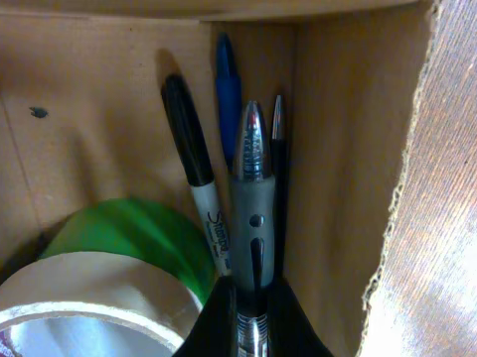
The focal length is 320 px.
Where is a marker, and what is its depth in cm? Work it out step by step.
Location: (176, 98)
Opposite edges: (187, 178), (211, 171)
Apparent span = sqrt((211 - 187)**2 + (178 - 171)**2) = 25 px
Real span ~ 1.2 cm
Depth = focal length * real span / apparent span = 320 * 1.2 / 25 = 15.4 cm
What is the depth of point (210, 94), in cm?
14.8
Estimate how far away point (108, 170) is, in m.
0.16
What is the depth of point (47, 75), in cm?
13.8
